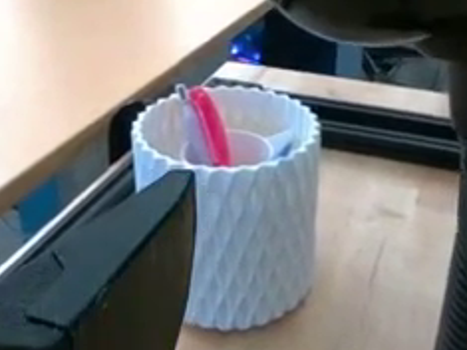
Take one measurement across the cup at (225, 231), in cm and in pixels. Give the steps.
True size ≈ 15.4 cm
Edge pixels: (225, 86), (225, 331)
Size in the image = 331 - 86 = 245 px
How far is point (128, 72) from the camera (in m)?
0.820
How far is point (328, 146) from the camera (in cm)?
61.7
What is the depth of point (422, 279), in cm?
45.0
